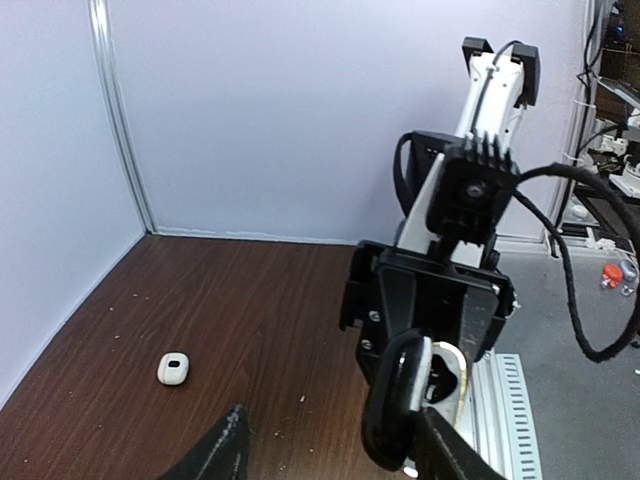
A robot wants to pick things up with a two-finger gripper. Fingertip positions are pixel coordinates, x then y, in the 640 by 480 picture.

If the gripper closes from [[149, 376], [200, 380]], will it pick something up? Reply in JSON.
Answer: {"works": true}

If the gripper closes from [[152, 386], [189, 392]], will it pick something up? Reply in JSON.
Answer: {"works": false, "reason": "slips"}

